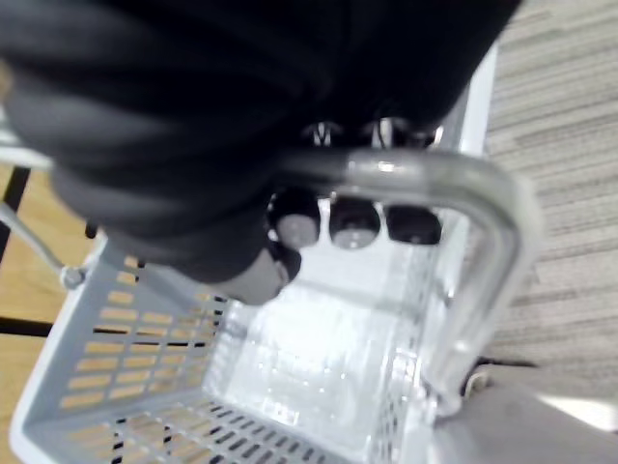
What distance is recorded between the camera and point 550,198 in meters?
0.520

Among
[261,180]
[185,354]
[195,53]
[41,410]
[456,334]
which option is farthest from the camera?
[185,354]

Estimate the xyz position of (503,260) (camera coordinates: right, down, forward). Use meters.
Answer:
(0.047, 0.004, 0.068)

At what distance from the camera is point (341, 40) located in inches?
1.96

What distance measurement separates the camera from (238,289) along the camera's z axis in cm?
9.3

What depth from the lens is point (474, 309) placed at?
3.29 inches

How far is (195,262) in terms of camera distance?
72 millimetres

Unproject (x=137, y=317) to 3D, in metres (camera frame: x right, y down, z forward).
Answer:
(-0.154, 0.070, 0.274)

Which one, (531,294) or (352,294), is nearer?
(352,294)

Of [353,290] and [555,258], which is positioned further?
[555,258]

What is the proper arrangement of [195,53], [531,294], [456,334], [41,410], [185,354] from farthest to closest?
[531,294]
[185,354]
[41,410]
[456,334]
[195,53]

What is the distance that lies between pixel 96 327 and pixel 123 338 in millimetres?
27

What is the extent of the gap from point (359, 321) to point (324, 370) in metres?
0.068

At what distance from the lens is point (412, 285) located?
12.80 inches

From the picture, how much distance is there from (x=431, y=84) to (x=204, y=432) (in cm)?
32.9

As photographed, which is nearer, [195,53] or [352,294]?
[195,53]

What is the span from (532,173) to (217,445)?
0.654m

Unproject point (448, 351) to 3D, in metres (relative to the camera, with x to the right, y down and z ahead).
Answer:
(0.052, 0.038, 0.103)

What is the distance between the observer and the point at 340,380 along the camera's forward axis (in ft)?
1.056

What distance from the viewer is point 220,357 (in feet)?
1.199

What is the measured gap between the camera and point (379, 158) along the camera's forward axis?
2.37 inches
